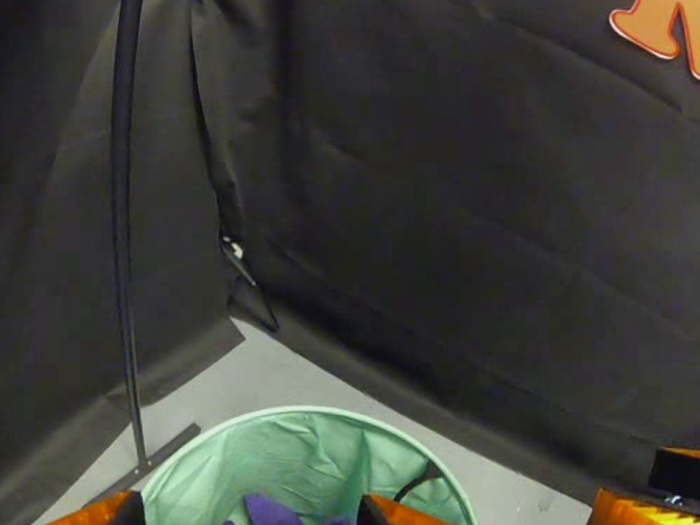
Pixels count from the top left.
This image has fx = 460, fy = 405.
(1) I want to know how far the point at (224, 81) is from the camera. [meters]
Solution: 0.607
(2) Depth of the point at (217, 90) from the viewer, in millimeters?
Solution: 606
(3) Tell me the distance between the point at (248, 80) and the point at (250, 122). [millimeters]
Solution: 80
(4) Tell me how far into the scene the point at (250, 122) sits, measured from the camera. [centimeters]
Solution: 66.7
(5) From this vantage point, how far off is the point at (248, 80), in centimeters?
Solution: 61.7
